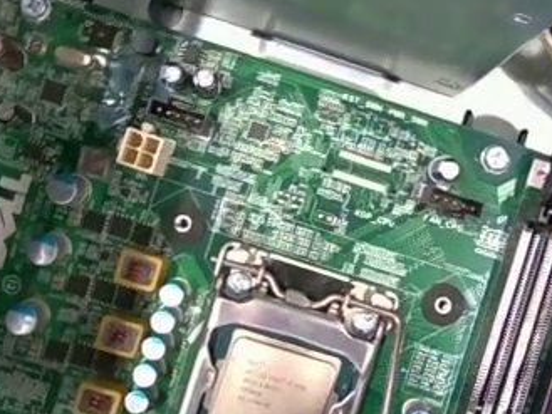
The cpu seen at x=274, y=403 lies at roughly 7.0 in from the camera.
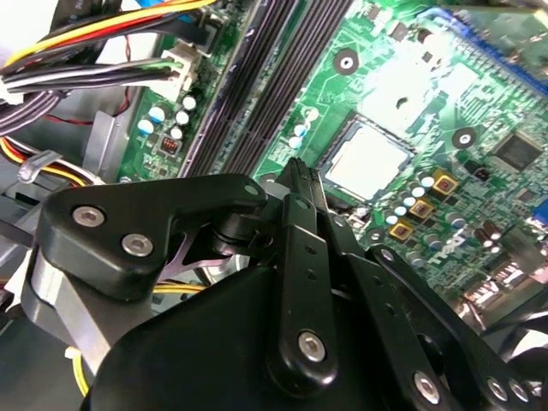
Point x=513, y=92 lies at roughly 6.4 in from the camera.
